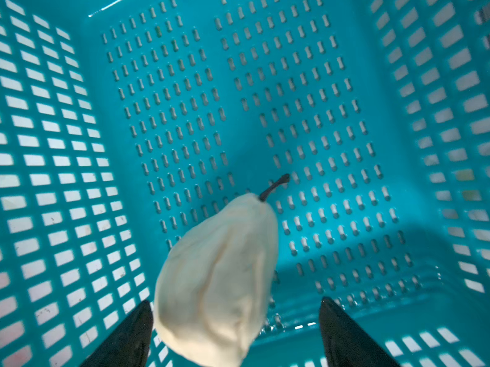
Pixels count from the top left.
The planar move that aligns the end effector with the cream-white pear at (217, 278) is 6 mm to the left and 8 mm up.
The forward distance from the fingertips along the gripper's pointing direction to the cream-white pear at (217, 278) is 9 mm.
